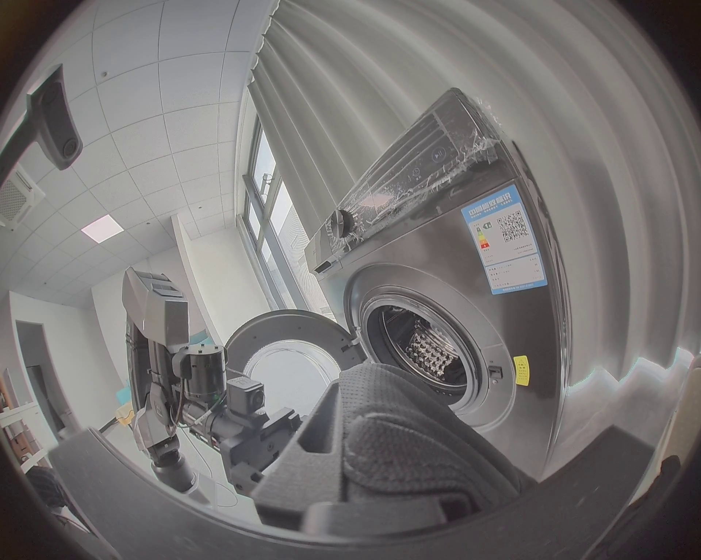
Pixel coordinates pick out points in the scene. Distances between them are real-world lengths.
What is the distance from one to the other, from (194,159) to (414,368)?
314.4cm

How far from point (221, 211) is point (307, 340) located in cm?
384.3

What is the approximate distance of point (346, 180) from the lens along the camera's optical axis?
34.73 inches

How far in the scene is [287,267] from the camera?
110.53 inches

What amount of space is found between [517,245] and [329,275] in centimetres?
44.0

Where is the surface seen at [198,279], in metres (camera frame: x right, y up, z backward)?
(-2.758, 0.018, -2.868)

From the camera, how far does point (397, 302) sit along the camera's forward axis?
35.7cm

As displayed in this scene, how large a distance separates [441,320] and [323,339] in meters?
0.345

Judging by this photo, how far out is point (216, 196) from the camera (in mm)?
2693

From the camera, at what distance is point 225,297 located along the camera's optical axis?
327.5 cm

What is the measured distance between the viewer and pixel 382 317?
531mm

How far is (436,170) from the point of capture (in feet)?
0.615

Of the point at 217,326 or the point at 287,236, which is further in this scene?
the point at 217,326

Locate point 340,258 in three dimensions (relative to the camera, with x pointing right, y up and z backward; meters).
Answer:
(-0.024, 0.051, -0.440)

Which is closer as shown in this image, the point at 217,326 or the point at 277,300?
the point at 217,326

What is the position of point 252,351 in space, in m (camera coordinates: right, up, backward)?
(-0.271, -0.197, -0.470)

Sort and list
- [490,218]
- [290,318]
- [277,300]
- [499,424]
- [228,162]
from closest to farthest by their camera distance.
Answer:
[490,218], [499,424], [290,318], [228,162], [277,300]

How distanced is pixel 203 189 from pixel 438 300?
11.628 ft

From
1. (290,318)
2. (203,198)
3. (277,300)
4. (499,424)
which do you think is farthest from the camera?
(277,300)

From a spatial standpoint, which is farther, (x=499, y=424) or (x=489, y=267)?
(x=499, y=424)

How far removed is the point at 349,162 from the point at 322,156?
0.748 feet

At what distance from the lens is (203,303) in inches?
100.03

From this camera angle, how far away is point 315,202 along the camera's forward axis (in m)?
1.110
